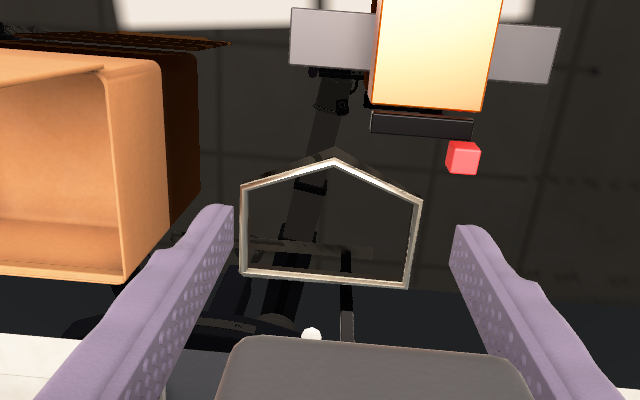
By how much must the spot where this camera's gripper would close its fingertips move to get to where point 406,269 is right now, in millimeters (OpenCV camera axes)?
(85, 62, 320)

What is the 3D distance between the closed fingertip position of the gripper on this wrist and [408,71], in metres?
0.228

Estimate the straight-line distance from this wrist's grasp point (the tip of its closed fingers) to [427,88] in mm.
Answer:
231

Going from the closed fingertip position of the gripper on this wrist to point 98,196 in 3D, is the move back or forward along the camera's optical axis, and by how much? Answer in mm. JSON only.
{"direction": "forward", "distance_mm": 310}

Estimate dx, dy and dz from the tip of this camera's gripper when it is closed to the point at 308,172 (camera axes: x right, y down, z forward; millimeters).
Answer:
(-20, -40, 271)

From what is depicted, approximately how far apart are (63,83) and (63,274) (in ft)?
0.606

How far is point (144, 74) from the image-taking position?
15.37 inches

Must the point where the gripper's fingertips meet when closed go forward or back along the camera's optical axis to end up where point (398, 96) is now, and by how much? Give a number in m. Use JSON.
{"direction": "forward", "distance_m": 0.195}

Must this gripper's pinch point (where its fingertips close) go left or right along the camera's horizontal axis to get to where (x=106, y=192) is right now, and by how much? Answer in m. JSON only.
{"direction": "left", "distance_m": 0.233}

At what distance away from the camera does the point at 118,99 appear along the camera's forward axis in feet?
1.139

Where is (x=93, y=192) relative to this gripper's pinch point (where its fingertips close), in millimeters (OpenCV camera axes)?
(-247, -21, 308)

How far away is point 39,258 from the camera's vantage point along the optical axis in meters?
0.417

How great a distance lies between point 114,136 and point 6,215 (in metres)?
0.242

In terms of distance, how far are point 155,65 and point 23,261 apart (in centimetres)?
21.5

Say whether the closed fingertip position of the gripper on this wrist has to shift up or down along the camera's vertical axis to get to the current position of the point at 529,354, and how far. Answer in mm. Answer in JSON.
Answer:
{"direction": "down", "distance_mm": 21}

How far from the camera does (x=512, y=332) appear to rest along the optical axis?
0.359 ft

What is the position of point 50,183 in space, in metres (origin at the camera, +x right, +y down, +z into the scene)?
(-0.284, -0.017, 0.475)

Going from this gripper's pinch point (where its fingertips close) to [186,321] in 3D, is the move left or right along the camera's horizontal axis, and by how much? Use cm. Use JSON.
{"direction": "left", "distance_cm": 4.3}

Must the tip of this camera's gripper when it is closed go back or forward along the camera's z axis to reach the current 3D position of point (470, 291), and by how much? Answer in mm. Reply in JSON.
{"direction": "back", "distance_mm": 28}

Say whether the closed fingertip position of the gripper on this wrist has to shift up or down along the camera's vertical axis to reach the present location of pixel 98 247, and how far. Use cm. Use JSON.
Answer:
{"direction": "down", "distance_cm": 3.4}
